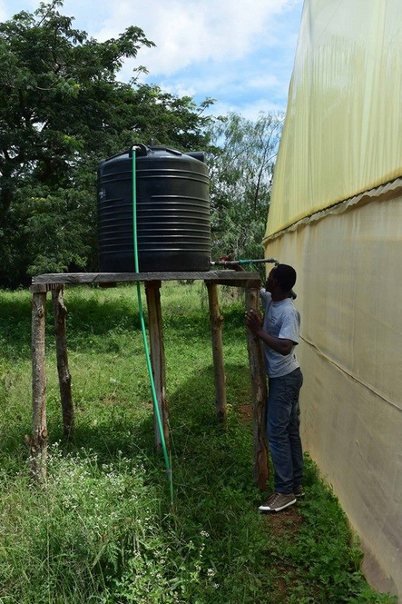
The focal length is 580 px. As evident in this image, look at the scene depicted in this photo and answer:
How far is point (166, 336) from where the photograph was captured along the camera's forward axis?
13201 millimetres

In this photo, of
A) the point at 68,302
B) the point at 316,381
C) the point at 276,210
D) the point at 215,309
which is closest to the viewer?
the point at 316,381

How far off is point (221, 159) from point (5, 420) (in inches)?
484

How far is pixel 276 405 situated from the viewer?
15.0ft

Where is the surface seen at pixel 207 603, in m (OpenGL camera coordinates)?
(0.04, -1.68, -3.24)

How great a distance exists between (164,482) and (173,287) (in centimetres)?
2374

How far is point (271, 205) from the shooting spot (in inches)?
399

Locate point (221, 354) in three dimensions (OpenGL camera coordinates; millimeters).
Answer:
(243, -613, -6780)

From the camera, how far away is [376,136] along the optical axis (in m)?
3.65

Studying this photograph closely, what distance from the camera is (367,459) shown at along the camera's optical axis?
370 cm

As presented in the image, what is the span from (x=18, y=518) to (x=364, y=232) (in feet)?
9.84

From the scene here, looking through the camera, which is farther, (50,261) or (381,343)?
(50,261)

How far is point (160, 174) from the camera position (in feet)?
15.1

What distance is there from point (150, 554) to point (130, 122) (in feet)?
42.6

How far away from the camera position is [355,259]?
4.16m

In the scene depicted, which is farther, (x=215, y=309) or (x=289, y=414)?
(x=215, y=309)

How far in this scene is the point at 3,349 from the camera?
1146 centimetres

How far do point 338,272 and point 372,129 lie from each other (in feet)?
4.30

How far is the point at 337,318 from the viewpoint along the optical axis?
186 inches

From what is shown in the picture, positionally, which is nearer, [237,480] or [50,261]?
[237,480]

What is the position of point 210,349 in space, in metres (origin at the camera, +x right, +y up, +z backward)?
(0.20, -0.96, -11.89)

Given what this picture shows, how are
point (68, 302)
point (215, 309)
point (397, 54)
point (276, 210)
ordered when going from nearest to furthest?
1. point (397, 54)
2. point (215, 309)
3. point (276, 210)
4. point (68, 302)

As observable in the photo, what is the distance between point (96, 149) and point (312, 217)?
9121 mm
